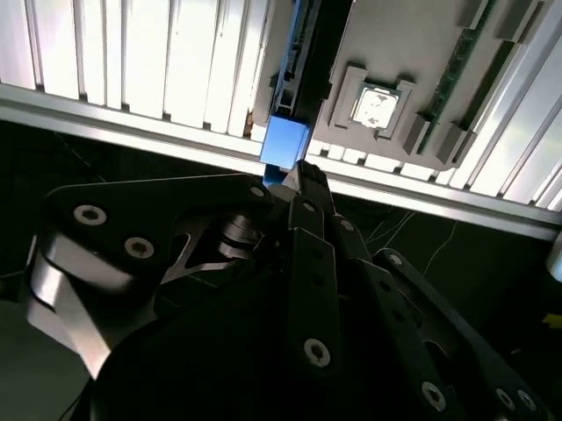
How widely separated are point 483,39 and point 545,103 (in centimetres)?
9.7

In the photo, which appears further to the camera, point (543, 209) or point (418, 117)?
point (543, 209)

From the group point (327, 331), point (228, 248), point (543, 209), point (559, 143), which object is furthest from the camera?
point (543, 209)

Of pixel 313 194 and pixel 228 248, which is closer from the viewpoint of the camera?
pixel 228 248

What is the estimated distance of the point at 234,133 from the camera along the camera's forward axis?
34.4 centimetres

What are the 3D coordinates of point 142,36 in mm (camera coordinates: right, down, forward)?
(-120, -151, 301)

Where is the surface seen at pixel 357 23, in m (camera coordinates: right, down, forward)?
(0.064, -0.153, 0.283)

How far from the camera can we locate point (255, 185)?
0.119 metres

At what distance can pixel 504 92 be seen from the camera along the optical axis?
31.9 centimetres

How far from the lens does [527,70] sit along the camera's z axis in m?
0.309

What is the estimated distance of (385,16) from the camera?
11.05 inches

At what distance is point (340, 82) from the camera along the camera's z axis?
12.07 inches

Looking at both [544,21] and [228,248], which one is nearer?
[228,248]

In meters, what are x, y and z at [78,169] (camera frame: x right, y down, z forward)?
(-0.755, -0.147, 1.294)

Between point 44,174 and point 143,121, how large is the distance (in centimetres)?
123.2

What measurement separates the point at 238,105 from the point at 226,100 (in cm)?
1.2

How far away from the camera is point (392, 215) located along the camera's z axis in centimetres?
138.8

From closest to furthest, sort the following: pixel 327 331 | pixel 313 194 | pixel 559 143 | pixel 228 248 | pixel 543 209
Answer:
pixel 327 331 → pixel 228 248 → pixel 313 194 → pixel 559 143 → pixel 543 209

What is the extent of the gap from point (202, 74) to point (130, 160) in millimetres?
1069

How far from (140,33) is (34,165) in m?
1.270

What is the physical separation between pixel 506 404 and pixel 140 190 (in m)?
0.101

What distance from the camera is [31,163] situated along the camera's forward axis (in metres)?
1.284

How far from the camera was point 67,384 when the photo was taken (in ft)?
4.205
